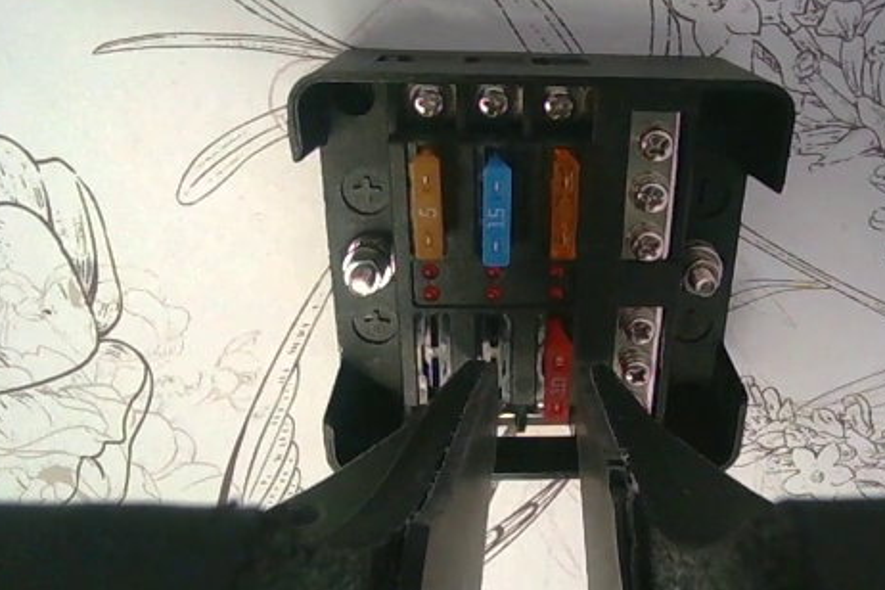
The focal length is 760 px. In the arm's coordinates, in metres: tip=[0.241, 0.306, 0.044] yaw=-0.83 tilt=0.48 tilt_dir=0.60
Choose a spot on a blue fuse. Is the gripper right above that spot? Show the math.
Blue fuse: at (497, 173)
Spot straight below the gripper: (517, 356)
Gap right in the picture ≈ -0.003 m
Gap up in the picture ≈ 0.042 m
Picture right, in the arm's axes = (cos(yaw), sin(yaw)) = (cos(-0.83), sin(-0.83)) = (0.675, -0.738)
Picture up, in the arm's axes = (-sin(yaw), cos(yaw)) = (0.738, 0.675)
Move = gap right × picture right + gap up × picture up = -0.003 × (0.675, -0.738) + 0.042 × (0.738, 0.675) = (0.029, 0.031) m
New position = tip + move = (0.241, 0.306) + (0.029, 0.031) = (0.270, 0.337) m
Length of the move = √(0.029² + 0.031²) = 0.042 m
Lined up (within 0.02 m)? 0.042 ≥ 0.02, so no
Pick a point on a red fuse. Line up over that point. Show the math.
Red fuse: at (556, 359)
Spot straight below the gripper: (517, 356)
Gap right in the picture ≈ 0.008 m
Gap up in the picture ≈ 0.000 m
Picture right, in the arm's axes = (cos(yaw), sin(yaw)) = (cos(-0.83), sin(-0.83)) = (0.675, -0.738)
Picture up, in the arm's axes = (-sin(yaw), cos(yaw)) = (0.738, 0.675)
Move = gap right × picture right + gap up × picture up = 0.008 × (0.675, -0.738) + 0.000 × (0.738, 0.675) = (0.005, -0.006) m
New position = tip + move = (0.241, 0.306) + (0.005, -0.006) = (0.246, 0.300) m
Length of the move = √(0.005² + (-0.006)²) = 0.008 m
Lined up before moving (within 0.02 m)? 0.008 < 0.02, so yes
